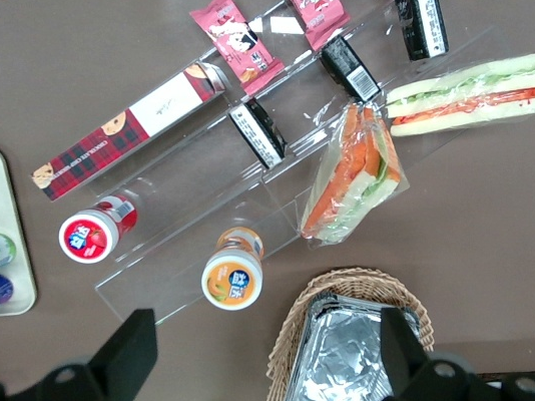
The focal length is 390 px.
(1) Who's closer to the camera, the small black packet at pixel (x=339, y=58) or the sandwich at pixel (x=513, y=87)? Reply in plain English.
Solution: Between the small black packet at pixel (x=339, y=58) and the sandwich at pixel (x=513, y=87), the lens is nearest to the sandwich.
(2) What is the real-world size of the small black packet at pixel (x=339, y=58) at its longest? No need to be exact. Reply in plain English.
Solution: The overall length of the small black packet at pixel (x=339, y=58) works out to 74 millimeters.
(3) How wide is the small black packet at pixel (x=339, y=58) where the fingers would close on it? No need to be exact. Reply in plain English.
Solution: Measured across, the small black packet at pixel (x=339, y=58) comes to 33 millimeters.
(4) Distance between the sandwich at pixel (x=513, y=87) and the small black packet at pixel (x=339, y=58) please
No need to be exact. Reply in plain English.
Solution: Straight-line distance, the sandwich at pixel (x=513, y=87) to the small black packet at pixel (x=339, y=58): 169 millimeters.
